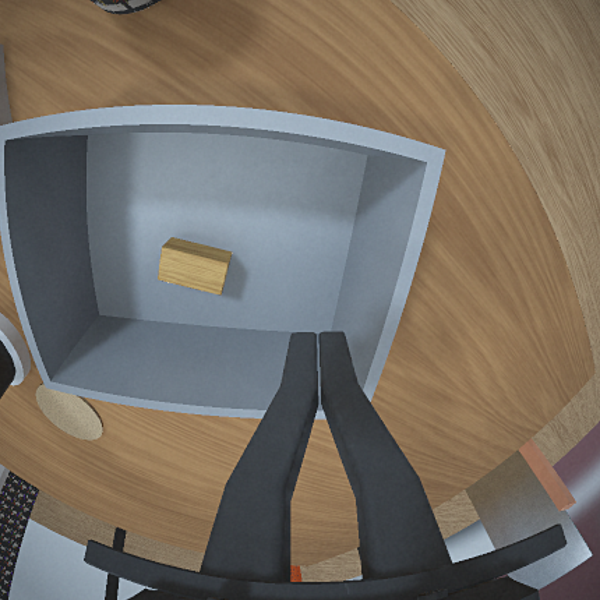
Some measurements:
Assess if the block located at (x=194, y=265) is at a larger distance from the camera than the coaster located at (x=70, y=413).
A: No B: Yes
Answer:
A
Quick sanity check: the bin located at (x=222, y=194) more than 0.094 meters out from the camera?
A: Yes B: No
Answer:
A
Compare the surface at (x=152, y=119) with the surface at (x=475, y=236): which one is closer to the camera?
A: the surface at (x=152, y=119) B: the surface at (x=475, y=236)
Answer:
A
